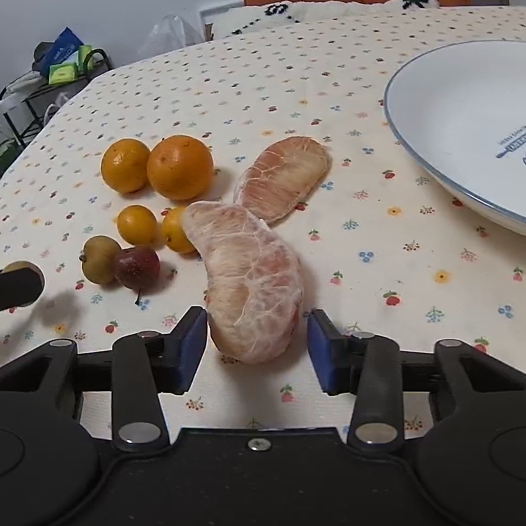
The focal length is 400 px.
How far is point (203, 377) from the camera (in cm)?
16.7
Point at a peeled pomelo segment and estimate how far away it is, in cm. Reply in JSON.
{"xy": [254, 274], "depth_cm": 14.4}
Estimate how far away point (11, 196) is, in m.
0.341
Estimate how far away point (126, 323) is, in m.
0.199
